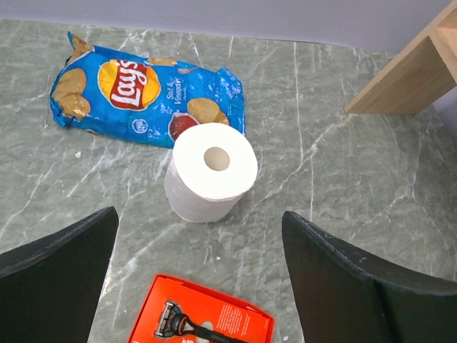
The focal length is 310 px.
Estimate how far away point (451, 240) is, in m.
0.569
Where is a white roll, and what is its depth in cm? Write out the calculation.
Location: (212, 169)
Endpoints: (172, 208), (240, 134)
Size in pixels = √((240 − 172)² + (208 − 134)²) = 100 px
Physical size ≈ 14.4 cm
Distance = focal length × physical size ÷ size in pixels = 310 × 14.4 ÷ 100 = 44.6 cm
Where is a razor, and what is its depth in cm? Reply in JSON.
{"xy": [175, 322], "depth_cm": 38.6}
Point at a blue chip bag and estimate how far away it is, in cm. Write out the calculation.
Location: (117, 94)
Endpoints: (57, 77), (244, 119)
Size in pixels = √((244 − 57)² + (119 − 77)²) = 192 px
Physical size ≈ 30.2 cm
Distance = focal length × physical size ÷ size in pixels = 310 × 30.2 ÷ 192 = 48.8 cm
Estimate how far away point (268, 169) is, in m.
0.534
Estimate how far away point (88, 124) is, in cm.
46.1
